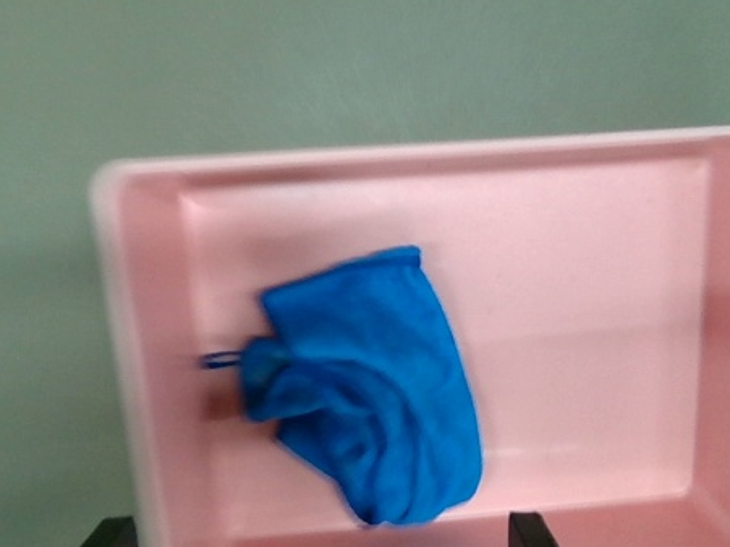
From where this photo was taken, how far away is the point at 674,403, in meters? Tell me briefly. Relative to the camera, the point at 674,403 sits at a depth of 0.387 meters.
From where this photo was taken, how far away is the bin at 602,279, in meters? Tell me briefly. Relative to the camera, the bin at 602,279 sits at a depth of 0.370 meters.
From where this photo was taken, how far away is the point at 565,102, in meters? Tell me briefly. Relative to the camera, the point at 565,102 sits at a depth of 0.350 meters.
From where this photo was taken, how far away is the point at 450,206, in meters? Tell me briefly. Relative to the camera, the point at 450,206 sits at a depth of 0.356 meters.
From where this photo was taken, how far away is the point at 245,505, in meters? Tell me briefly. Relative to the camera, the point at 245,505 sits at a depth of 0.382 meters.
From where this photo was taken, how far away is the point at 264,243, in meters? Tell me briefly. Relative to the camera, the point at 264,243 sits at a depth of 0.354 meters.
